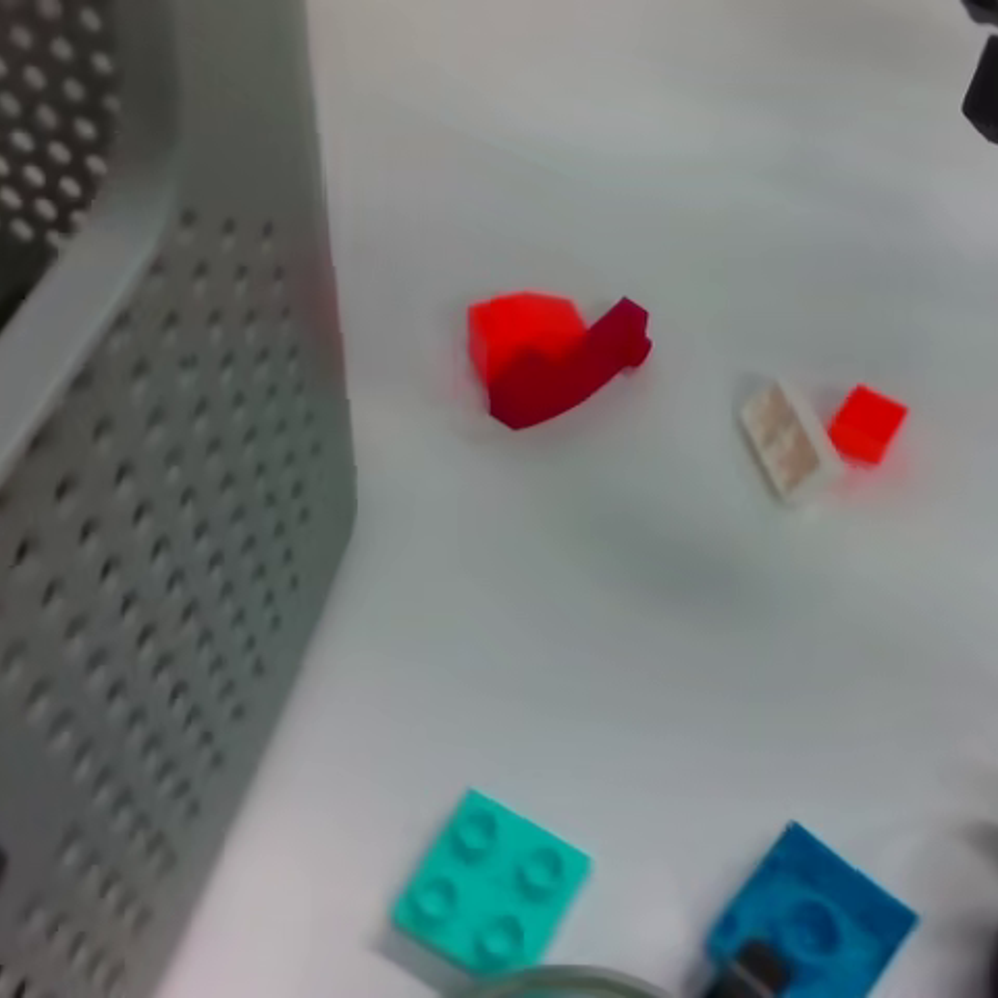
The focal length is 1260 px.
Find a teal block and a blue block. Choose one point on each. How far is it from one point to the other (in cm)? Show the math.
Teal block: pixel (495, 884), depth: about 26.4 cm
Blue block: pixel (828, 920), depth: about 26.0 cm
Difference across the image: about 6.8 cm
Depth difference = 26.4 - 26.0 = 0.4 cm
Total distance = sqrt(difference across the image^2 + depth difference^2) = sqrt(6.8^2 + 0.4^2) = 6.8 cm
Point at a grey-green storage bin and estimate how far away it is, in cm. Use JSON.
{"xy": [140, 473], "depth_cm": 18.9}
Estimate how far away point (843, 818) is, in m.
0.284
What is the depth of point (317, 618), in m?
0.294
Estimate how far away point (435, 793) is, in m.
0.285
